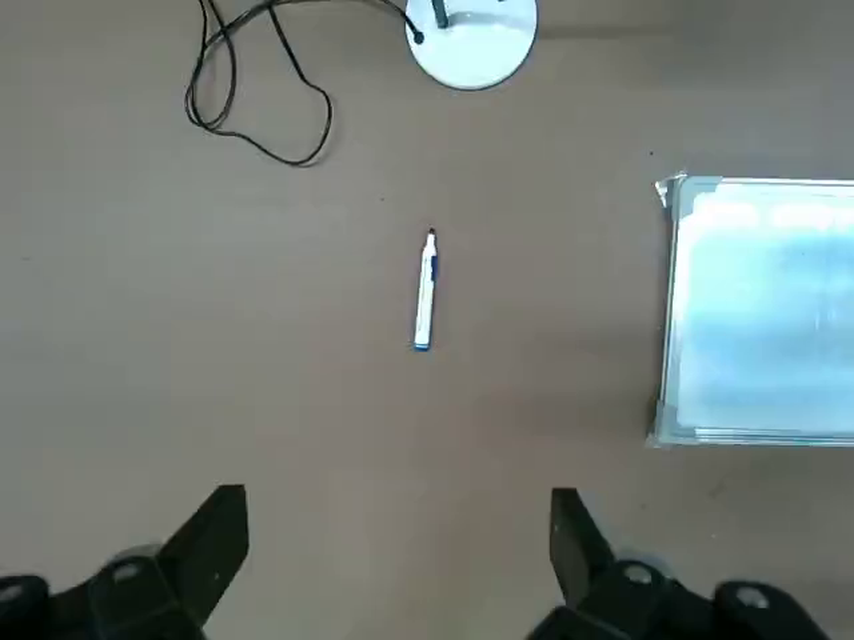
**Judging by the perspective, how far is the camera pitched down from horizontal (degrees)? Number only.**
84

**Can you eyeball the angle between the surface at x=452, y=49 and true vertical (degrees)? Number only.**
84

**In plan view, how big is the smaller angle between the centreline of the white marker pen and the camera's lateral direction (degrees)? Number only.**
85

